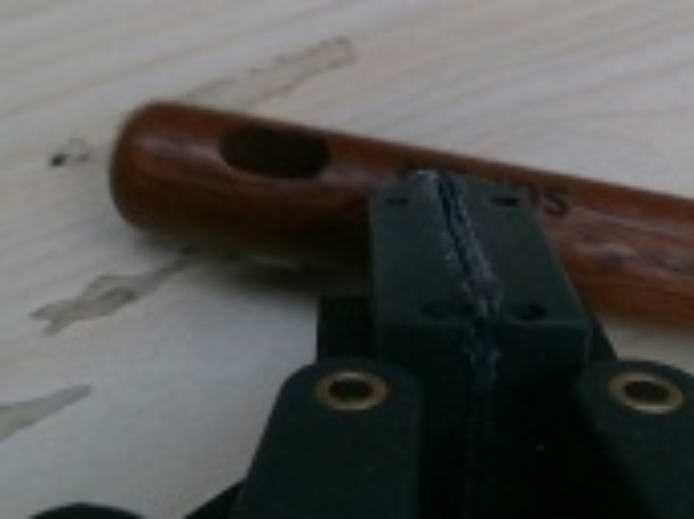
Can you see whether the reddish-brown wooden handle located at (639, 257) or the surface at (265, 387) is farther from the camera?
The surface at (265, 387) is further away.
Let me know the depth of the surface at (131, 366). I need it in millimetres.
Around 124 mm.
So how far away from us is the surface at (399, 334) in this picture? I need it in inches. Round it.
Close to 3 in.
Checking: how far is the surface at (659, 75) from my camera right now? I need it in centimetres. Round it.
I'd say 14 cm.
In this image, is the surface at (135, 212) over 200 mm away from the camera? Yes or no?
No.
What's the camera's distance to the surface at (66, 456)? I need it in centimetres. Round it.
Roughly 12 cm from the viewpoint.
